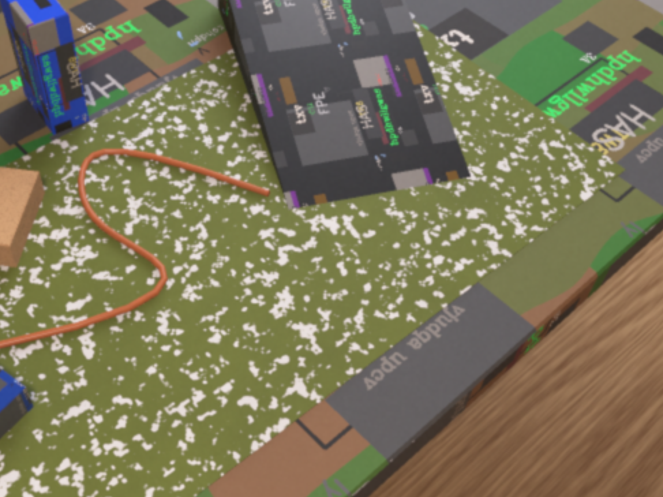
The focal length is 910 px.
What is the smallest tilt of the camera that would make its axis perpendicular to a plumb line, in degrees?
51
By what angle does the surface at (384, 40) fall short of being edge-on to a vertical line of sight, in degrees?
77
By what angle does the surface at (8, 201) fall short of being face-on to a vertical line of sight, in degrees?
0
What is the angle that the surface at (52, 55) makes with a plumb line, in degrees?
0
